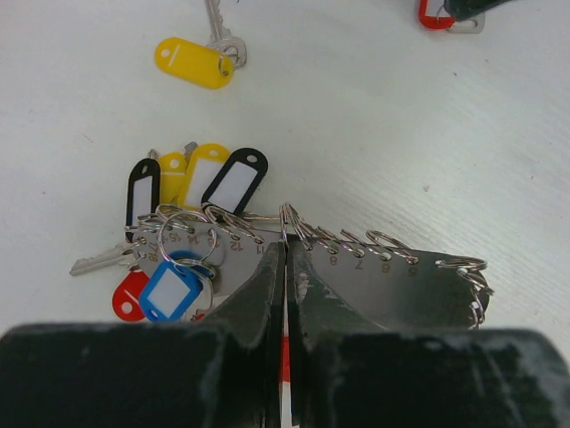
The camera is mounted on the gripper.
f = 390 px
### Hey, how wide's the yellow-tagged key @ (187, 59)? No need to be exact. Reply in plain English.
Probably around 2 centimetres.

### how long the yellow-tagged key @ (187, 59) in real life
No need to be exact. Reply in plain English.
Estimated 5 centimetres.

